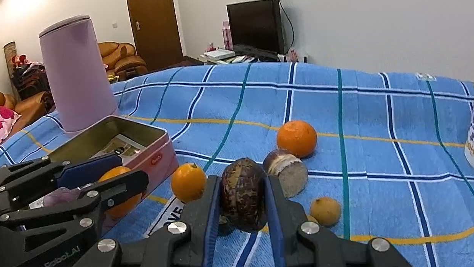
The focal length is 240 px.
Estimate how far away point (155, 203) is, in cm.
22.4
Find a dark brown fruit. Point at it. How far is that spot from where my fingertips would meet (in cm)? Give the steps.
Where the fingertips would meet: at (242, 186), depth ≈ 12.9 cm
Dark brown fruit: at (242, 199), depth ≈ 10.6 cm
Forward = object depth − fingertip depth = 10.6 − 12.9 = -2.3 cm
Right of the fingertips ≈ 0.0 cm
Down from the fingertips ≈ 0.0 cm
Total distance = √(forward² + right² + down²) = √((-2.3)² + 0.0² + 0.0²) = 2.3 cm
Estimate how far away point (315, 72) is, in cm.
35.4
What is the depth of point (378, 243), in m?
0.064
